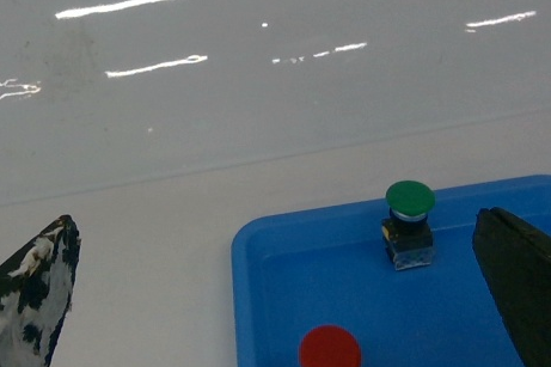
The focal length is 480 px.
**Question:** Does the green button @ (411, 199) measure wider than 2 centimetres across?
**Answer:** yes

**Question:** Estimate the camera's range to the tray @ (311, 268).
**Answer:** 43.7 centimetres

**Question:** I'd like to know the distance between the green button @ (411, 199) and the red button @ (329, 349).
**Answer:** 14.7 centimetres

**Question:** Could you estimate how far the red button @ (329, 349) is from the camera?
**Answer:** 29.7 centimetres

